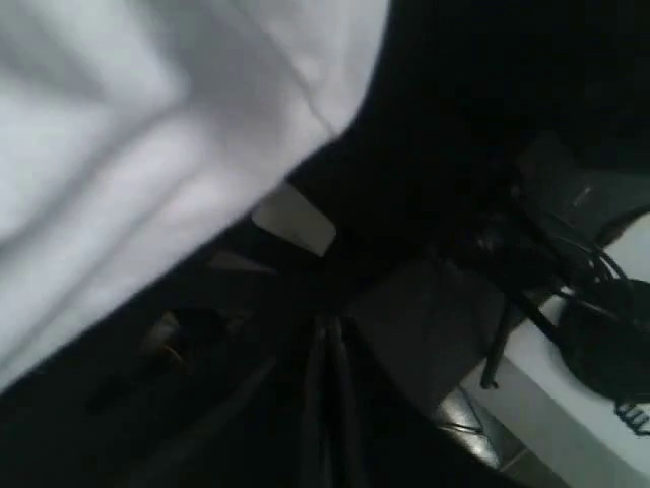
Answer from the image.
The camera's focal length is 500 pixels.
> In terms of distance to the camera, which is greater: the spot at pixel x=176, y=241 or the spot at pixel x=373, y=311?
The spot at pixel x=373, y=311
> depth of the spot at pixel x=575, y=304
Approximately 26.0 centimeters
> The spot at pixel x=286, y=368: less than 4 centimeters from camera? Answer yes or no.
No
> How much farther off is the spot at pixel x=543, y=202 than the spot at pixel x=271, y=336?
Approximately 4.4 centimeters
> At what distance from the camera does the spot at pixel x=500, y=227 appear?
Approximately 22.3 centimeters
